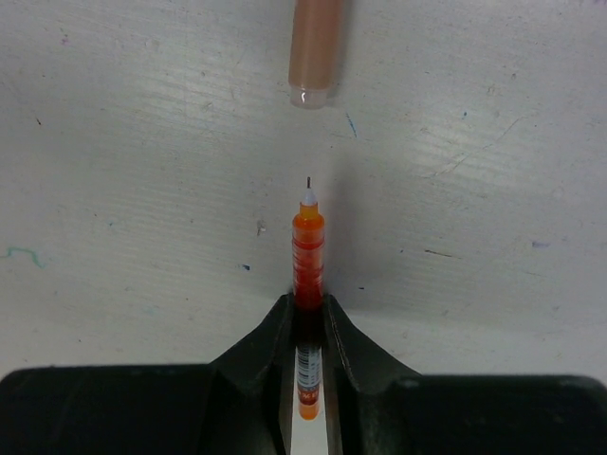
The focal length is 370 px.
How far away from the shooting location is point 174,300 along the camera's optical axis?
161mm

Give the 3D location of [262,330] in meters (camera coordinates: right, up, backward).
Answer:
(-0.014, -0.027, -0.105)

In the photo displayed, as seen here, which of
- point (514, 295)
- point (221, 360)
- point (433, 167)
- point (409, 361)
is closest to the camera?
point (221, 360)

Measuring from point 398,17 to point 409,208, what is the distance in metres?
0.06

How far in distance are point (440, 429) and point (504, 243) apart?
0.362 ft

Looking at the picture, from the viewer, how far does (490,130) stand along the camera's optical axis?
105mm

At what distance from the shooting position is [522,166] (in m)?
0.11

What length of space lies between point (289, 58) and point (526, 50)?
0.06 metres

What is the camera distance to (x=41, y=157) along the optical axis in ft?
0.42

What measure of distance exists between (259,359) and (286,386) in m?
0.02

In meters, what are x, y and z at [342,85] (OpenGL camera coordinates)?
(0.009, 0.041, -0.104)

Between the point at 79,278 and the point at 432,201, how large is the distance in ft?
0.49

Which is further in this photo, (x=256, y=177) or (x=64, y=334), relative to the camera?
(x=64, y=334)

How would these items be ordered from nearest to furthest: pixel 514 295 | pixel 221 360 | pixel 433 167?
pixel 221 360 → pixel 433 167 → pixel 514 295

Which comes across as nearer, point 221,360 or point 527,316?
point 221,360

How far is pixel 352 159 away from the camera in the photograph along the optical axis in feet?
0.38

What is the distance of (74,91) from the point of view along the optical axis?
0.374 feet

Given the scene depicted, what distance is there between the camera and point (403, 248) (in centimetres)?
13.2

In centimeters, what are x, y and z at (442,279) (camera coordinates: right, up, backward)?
(4.8, -1.7, -13.7)

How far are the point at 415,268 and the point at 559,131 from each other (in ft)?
0.20

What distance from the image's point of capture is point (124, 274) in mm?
156

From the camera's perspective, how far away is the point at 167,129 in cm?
11.7
